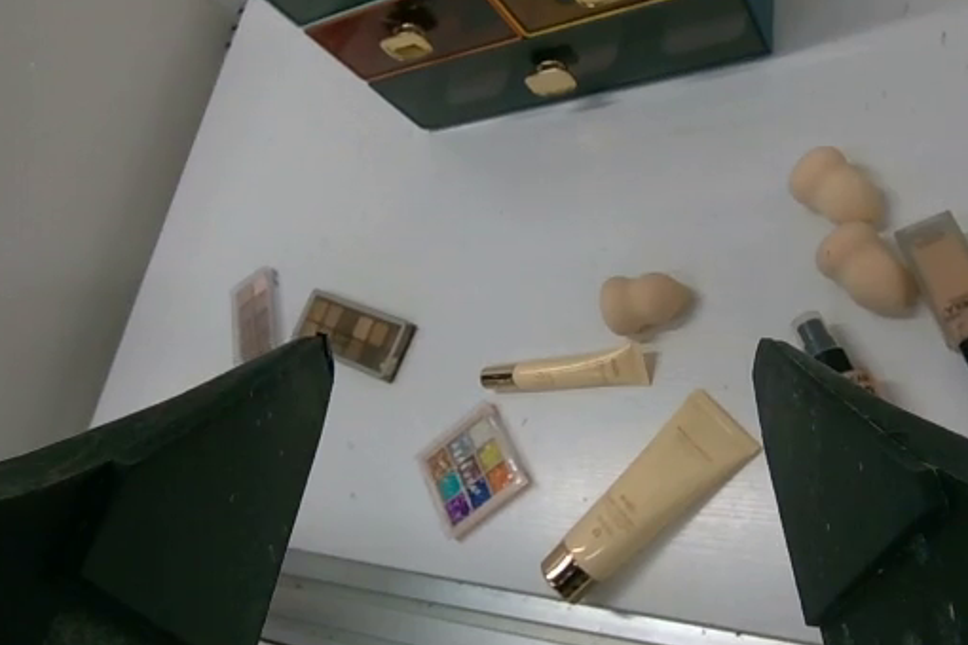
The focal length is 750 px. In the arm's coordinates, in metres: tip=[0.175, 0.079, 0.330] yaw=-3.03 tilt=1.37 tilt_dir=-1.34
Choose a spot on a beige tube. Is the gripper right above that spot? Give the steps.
Beige tube: pixel (699, 448)
Where the gripper would land: (860, 531)
Offset right in the picture: about -0.084 m
Offset up in the picture: about 0.052 m
Picture right, in the arm's axes = (cos(yaw), sin(yaw)) = (cos(-3.03), sin(-3.03)) = (-0.994, -0.111)
Picture up, in the arm's axes = (-sin(yaw), cos(yaw)) = (0.111, -0.994)
Move = offset right * picture right + offset up * picture up = -0.084 * (-0.994, -0.111) + 0.052 * (0.111, -0.994) = (0.089, -0.042) m
New position = tip + move = (0.175, 0.079) + (0.089, -0.042) = (0.264, 0.037) m
Length of the move = sqrt(0.089^2 + (-0.042)^2) = 0.098 m
Lined up (within 0.02 m)? 0.098 >= 0.02, so no
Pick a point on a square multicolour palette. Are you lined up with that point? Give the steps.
Square multicolour palette: pixel (471, 471)
Where the gripper would land: (860, 531)
Offset right in the picture: about -0.255 m
Offset up in the picture: about 0.054 m
Picture right, in the arm's axes = (cos(yaw), sin(yaw)) = (cos(-3.03), sin(-3.03)) = (-0.994, -0.111)
Picture up, in the arm's axes = (-sin(yaw), cos(yaw)) = (0.111, -0.994)
Move = offset right * picture right + offset up * picture up = -0.255 * (-0.994, -0.111) + 0.054 * (0.111, -0.994) = (0.259, -0.025) m
New position = tip + move = (0.175, 0.079) + (0.259, -0.025) = (0.434, 0.054) m
Length of the move = sqrt(0.259^2 + (-0.025)^2) = 0.260 m
Lined up (within 0.02 m)? 0.260 >= 0.02, so no
